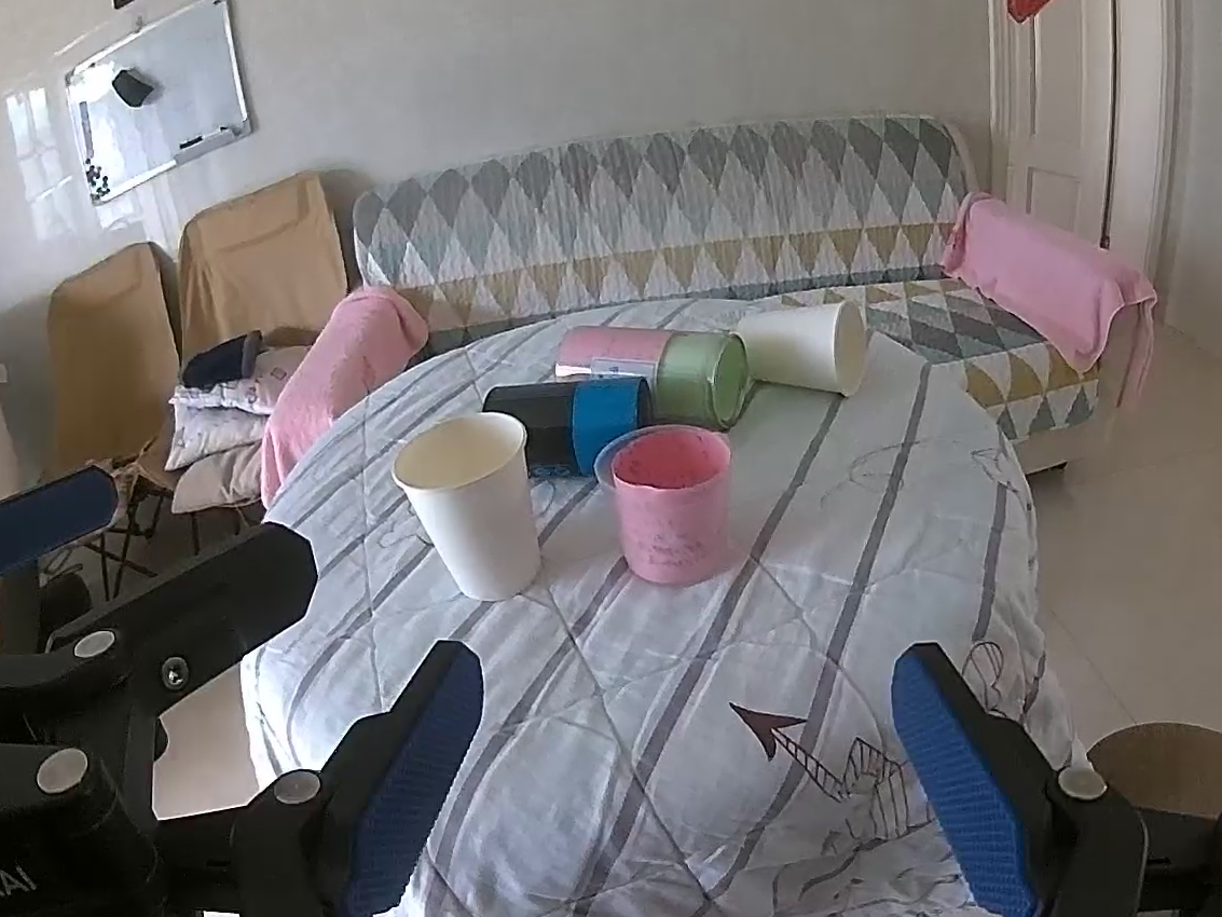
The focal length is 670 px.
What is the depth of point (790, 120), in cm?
154.9
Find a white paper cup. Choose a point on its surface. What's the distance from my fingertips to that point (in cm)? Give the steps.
Where the fingertips would meet: pixel (689, 664), depth ~ 12.9 cm
White paper cup: pixel (458, 469), depth ~ 32.9 cm
Ahead = object depth - fingertip depth = 32.9 - 12.9 = 20.0 cm
Right of the fingertips ~ -11.7 cm
Down from the fingertips ~ -4.2 cm
Total distance = sqrt(ahead**2 + right**2 + down**2) = sqrt(20.0**2 + (-11.7)**2 + (-4.2)**2) = 23.5 cm
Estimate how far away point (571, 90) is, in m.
1.424
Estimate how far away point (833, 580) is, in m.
0.342
